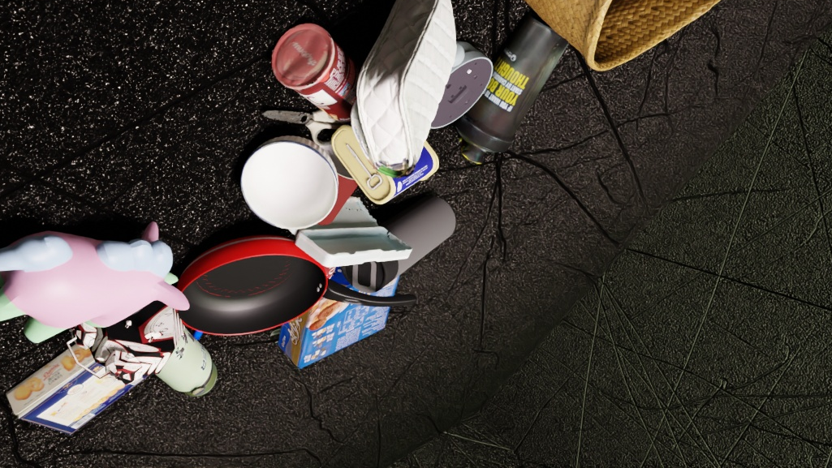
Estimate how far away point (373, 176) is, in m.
0.923
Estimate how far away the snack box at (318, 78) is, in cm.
81.6
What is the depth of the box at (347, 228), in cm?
104.0
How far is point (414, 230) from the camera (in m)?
1.161
